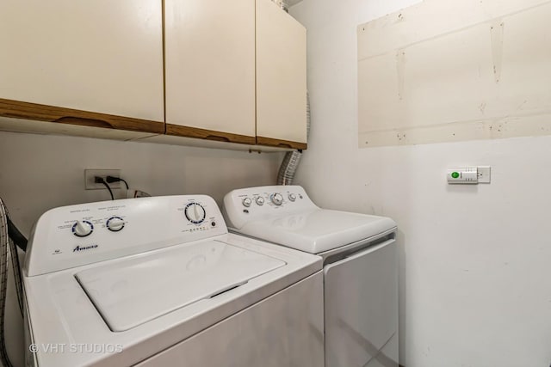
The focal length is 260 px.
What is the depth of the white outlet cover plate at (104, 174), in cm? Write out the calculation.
Endpoints: (84, 175), (120, 175)
Physical size ≈ 15.1 cm
Size in pixels = 120 - 84 = 36 px
Depth = focal length * physical size / size in pixels = 260 * 15.1 / 36 = 109.1 cm
